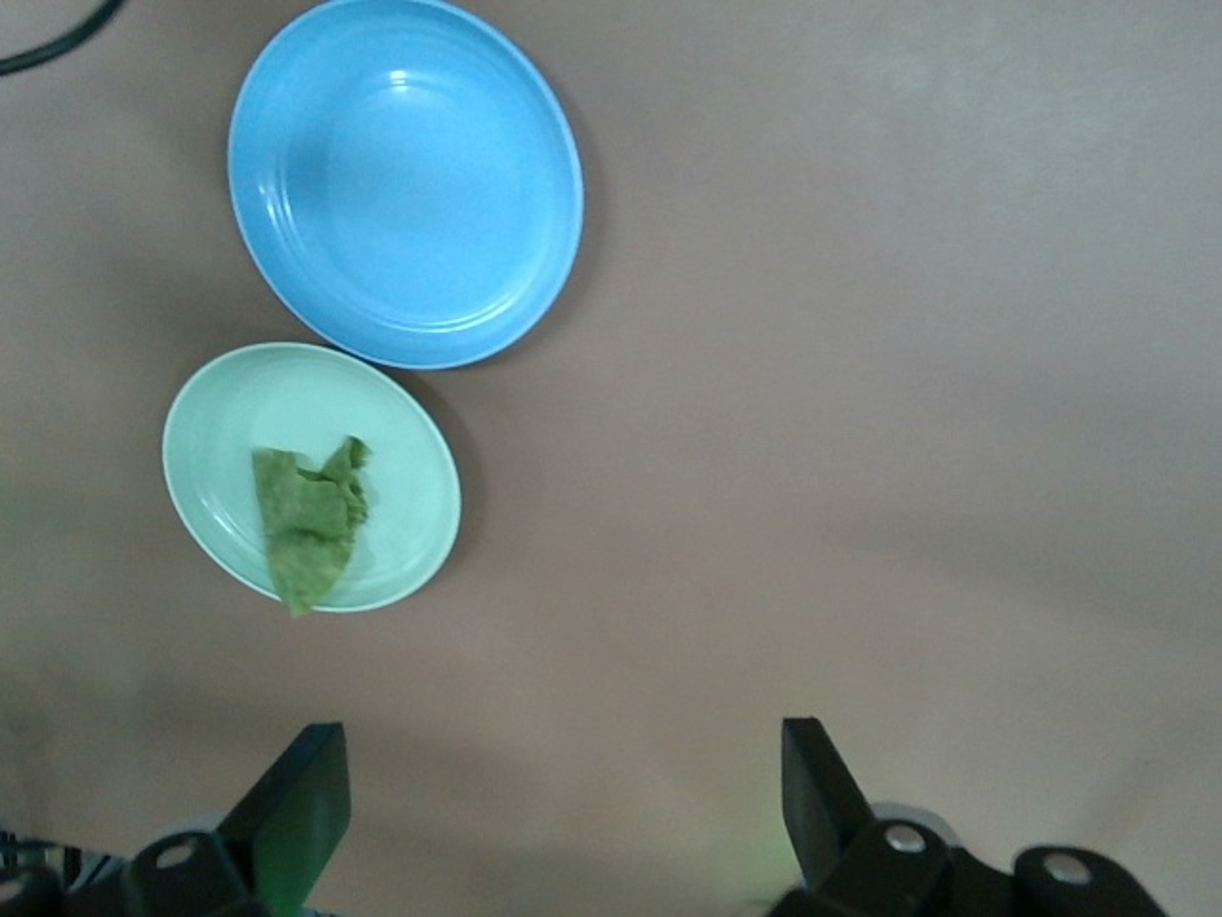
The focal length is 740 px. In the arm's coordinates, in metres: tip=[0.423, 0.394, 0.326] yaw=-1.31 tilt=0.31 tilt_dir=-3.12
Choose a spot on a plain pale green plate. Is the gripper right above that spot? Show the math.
Plain pale green plate: at (281, 396)
Spot straight below the gripper: (632, 344)
Error right in the picture ≈ -0.231 m
Error up in the picture ≈ -0.036 m
Picture right, in the arm's axes = (cos(yaw), sin(yaw)) = (cos(-1.31), sin(-1.31)) = (0.258, -0.966)
Picture up, in the arm's axes = (-sin(yaw), cos(yaw)) = (0.966, 0.258)
Move = error right × picture right + error up × picture up = -0.231 × (0.258, -0.966) + (-0.036) × (0.966, 0.258) = (-0.094, 0.214) m
Goal = tip + move = (0.423, 0.394) + (-0.094, 0.214) = (0.329, 0.608) m
Length of the move = √((-0.094)² + 0.214²) = 0.234 m
Lined up (within 0.02 m)? 0.234 ≥ 0.02, so no
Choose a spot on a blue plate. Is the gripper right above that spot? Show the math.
Blue plate: at (405, 170)
Spot straight below the gripper: (632, 344)
Error right in the picture ≈ -0.131 m
Error up in the picture ≈ 0.103 m
Picture right, in the arm's axes = (cos(yaw), sin(yaw)) = (cos(-1.31), sin(-1.31)) = (0.258, -0.966)
Picture up, in the arm's axes = (-sin(yaw), cos(yaw)) = (0.966, 0.258)
Move = error right × picture right + error up × picture up = -0.131 × (0.258, -0.966) + 0.103 × (0.966, 0.258) = (0.066, 0.153) m
Goal = tip + move = (0.423, 0.394) + (0.066, 0.153) = (0.489, 0.547) m
Length of the move = √(0.066² + 0.153²) = 0.167 m
Lined up (within 0.02 m)? 0.167 ≥ 0.02, so no
